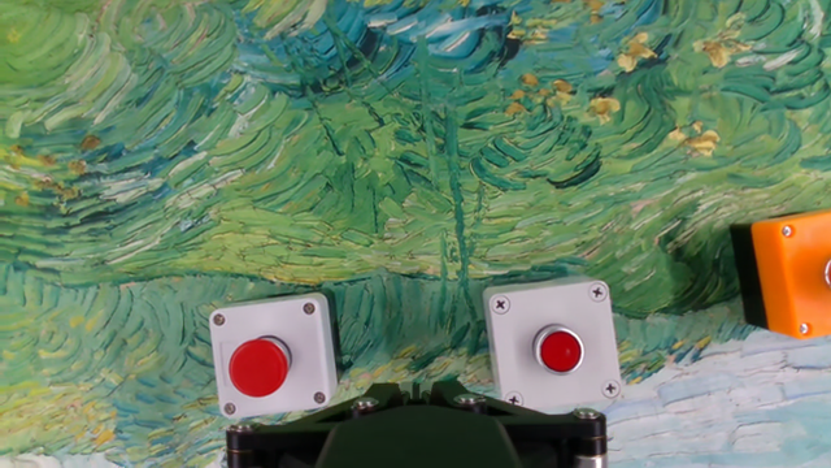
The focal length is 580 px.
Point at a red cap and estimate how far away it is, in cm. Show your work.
Location: (257, 368)
Edge pixels: (229, 375), (289, 360)
Size in pixels = sqrt((289 - 229)^2 + (375 - 360)^2) = 62 px
Real size ≈ 3.6 cm
Depth = focal length * real size / size in pixels = 580 * 3.6 / 62 = 33.7 cm
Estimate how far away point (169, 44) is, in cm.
44.2
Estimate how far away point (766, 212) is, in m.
0.439
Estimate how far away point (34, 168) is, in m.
0.444
